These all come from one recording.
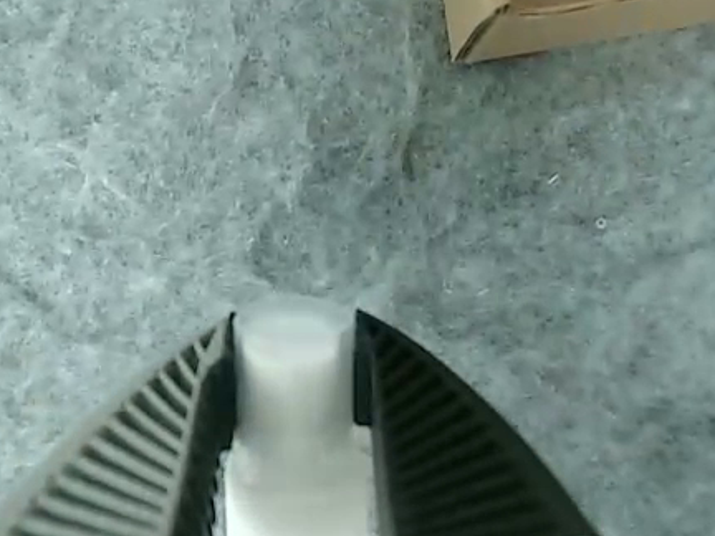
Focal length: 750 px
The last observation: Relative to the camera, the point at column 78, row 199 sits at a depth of 20.0 cm.
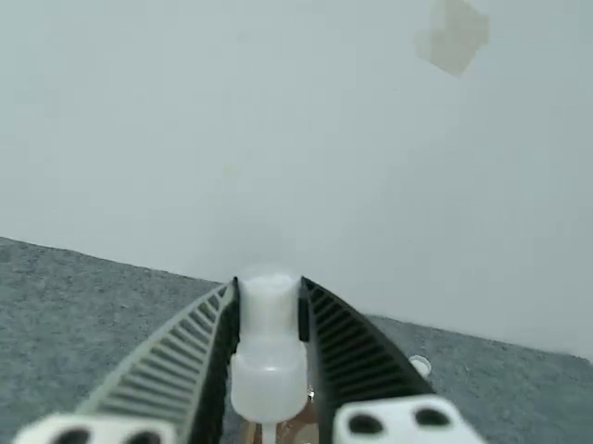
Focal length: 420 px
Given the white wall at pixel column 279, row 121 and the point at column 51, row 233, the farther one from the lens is the point at column 51, row 233.
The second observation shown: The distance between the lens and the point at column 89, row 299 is 44.5 cm.
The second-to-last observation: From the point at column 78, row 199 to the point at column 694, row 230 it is 16.1 cm.
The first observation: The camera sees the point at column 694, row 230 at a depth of 19.2 cm.
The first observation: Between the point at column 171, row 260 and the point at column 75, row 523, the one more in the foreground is the point at column 75, row 523.
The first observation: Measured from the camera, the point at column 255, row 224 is 19.8 cm away.
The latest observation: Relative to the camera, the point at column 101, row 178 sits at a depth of 49.4 cm.
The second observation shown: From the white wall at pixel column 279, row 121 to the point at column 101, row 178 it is 22.2 cm.
